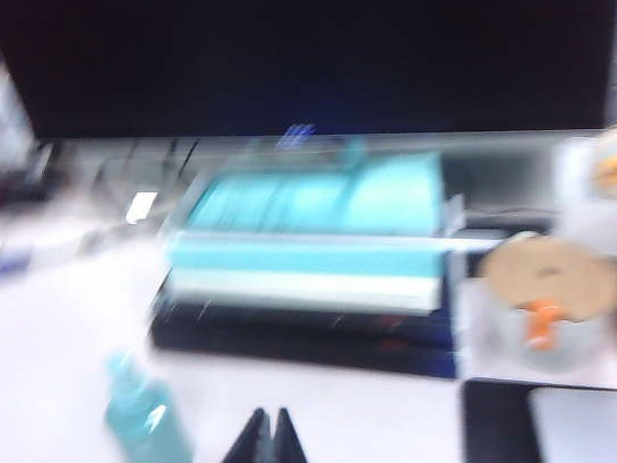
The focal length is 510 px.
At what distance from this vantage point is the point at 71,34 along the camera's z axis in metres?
0.44

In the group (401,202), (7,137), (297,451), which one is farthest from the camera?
(7,137)

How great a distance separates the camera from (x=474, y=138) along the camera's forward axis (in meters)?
0.43

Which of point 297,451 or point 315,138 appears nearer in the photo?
point 297,451

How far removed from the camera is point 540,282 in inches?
16.39

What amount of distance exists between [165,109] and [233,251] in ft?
0.47

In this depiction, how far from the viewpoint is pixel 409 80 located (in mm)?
412

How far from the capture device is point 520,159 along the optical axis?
60.4 cm

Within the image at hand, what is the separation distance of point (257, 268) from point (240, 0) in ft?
0.75

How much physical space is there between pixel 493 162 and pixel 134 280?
44.8 cm

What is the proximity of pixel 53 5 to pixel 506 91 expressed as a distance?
1.227 feet

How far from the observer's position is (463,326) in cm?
44.6

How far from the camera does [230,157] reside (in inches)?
24.85

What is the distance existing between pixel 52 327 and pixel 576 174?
1.775 ft

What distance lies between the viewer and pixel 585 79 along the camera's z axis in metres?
0.39

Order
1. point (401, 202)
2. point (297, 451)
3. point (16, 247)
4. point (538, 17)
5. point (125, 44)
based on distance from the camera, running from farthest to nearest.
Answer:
point (16, 247), point (401, 202), point (125, 44), point (538, 17), point (297, 451)

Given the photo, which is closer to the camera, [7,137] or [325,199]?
[325,199]

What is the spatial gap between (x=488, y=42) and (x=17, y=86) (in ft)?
1.35

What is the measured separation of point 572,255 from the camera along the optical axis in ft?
1.43

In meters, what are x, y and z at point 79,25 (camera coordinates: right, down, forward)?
(-0.190, -0.172, 0.432)

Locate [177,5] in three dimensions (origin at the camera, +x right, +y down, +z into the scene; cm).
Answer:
(-10.4, -18.0, 40.9)

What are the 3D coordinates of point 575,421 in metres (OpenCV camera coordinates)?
(0.195, 0.139, 0.376)

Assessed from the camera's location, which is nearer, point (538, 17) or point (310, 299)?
point (538, 17)
